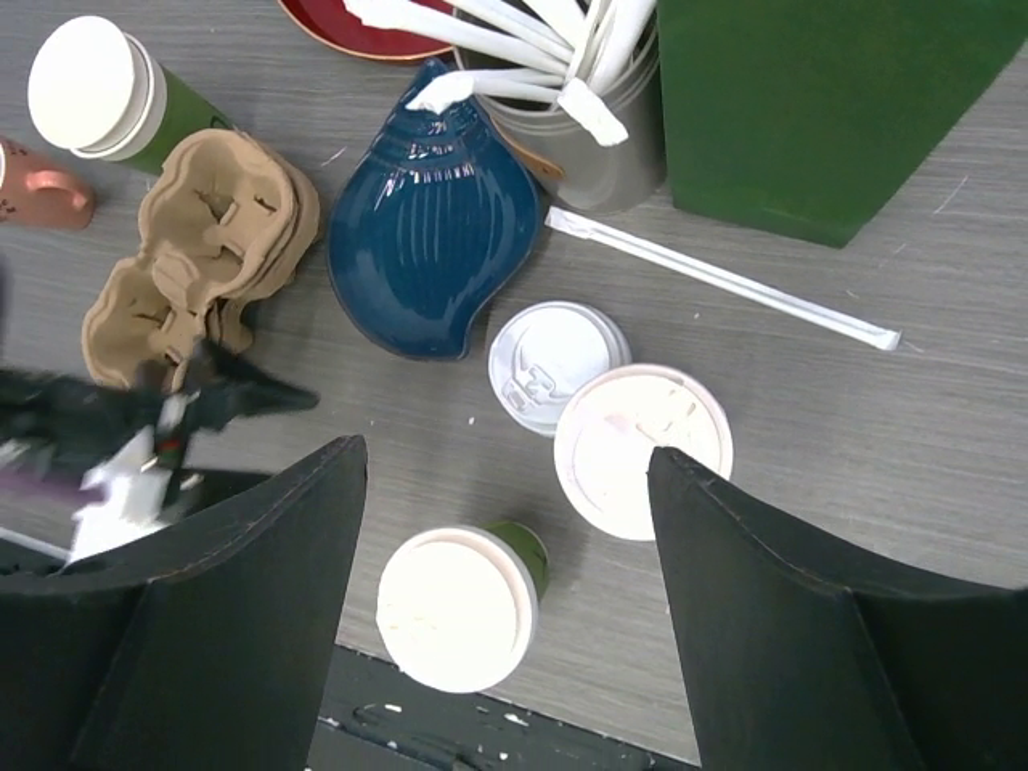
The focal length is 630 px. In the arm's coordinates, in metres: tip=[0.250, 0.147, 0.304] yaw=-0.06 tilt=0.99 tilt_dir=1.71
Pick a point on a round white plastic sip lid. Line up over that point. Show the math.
Round white plastic sip lid: at (640, 408)
Going straight down, the gripper lands at: (612, 450)
Gap right in the picture ≈ 0.014 m
Gap up in the picture ≈ 0.021 m
Picture right, in the arm's axes = (cos(yaw), sin(yaw)) = (cos(-0.06), sin(-0.06)) = (0.998, -0.060)
Picture up, in the arm's axes = (-sin(yaw), cos(yaw)) = (0.060, 0.998)
Move = gap right · picture right + gap up · picture up = 0.014 · (0.998, -0.060) + 0.021 · (0.060, 0.998) = (0.015, 0.020) m
Goal = tip + move = (0.250, 0.147) + (0.015, 0.020) = (0.265, 0.167) m
Length of the move = √(0.015² + 0.020²) = 0.025 m
Lined up before moving (within 0.02 m)? 0.025 ≥ 0.02, so no
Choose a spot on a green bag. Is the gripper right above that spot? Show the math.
Green bag: at (805, 105)
Going straight down, the gripper lands at: (612, 450)
Gap right in the picture ≈ 0.087 m
Gap up in the picture ≈ 0.137 m
Picture right, in the arm's axes = (cos(yaw), sin(yaw)) = (cos(-0.06), sin(-0.06)) = (0.998, -0.060)
Picture up, in the arm's axes = (-sin(yaw), cos(yaw)) = (0.060, 0.998)
Move = gap right · picture right + gap up · picture up = 0.087 · (0.998, -0.060) + 0.137 · (0.060, 0.998) = (0.095, 0.132) m
Goal = tip + move = (0.250, 0.147) + (0.095, 0.132) = (0.345, 0.279) m
Length of the move = √(0.095² + 0.132²) = 0.163 m
Lined up (within 0.02 m)? 0.163 ≥ 0.02, so no
